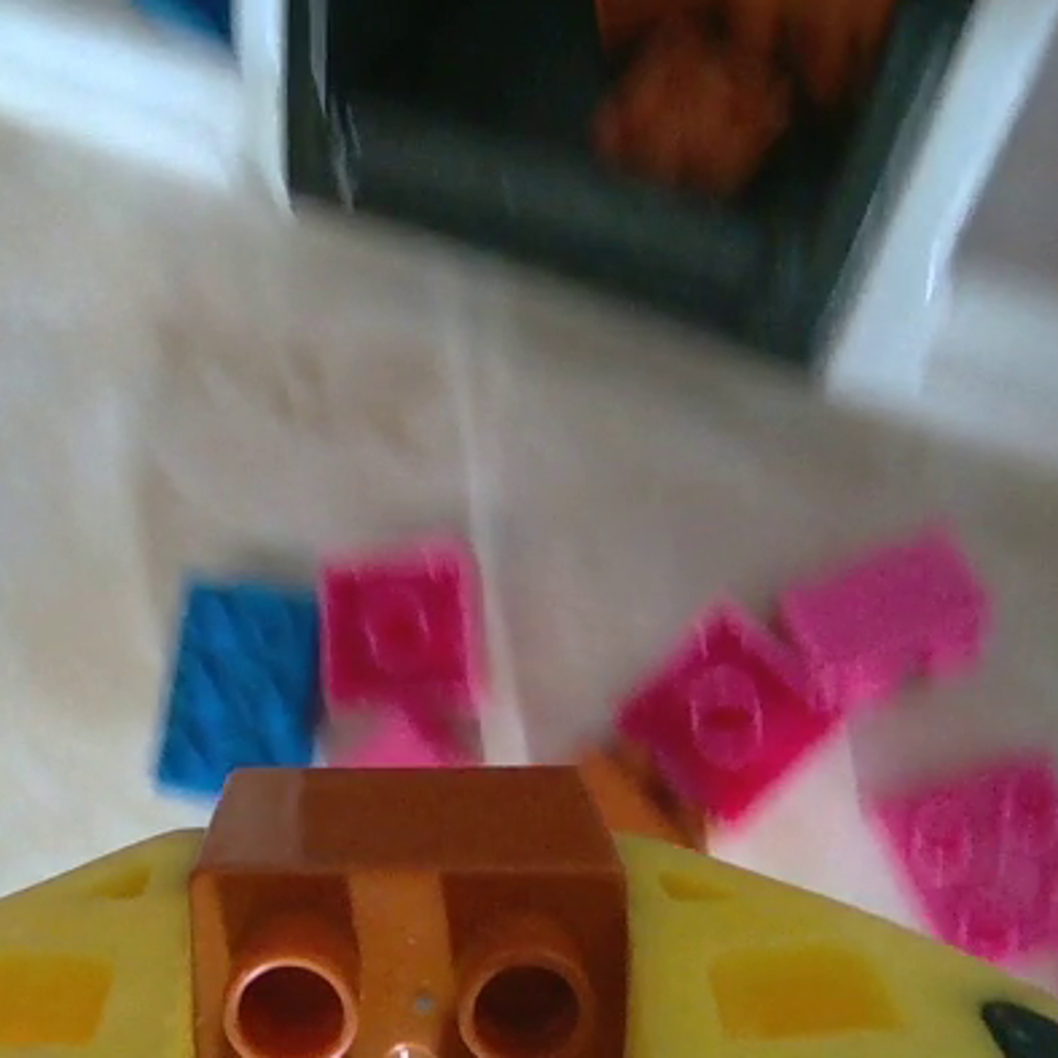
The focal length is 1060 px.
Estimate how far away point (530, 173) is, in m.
0.209
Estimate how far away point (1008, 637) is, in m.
0.209
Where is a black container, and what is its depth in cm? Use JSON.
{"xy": [455, 73], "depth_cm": 26.2}
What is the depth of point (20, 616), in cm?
27.1
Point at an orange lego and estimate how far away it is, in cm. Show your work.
Location: (412, 938)
Edges: (194, 950), (627, 946)
Size in the image = √((627 - 194)² + (950 - 946)²) = 433 px
Real size ≈ 2.9 cm
Distance = focal length × real size / size in the image = 1060 × 2.9 / 433 = 7.1 cm
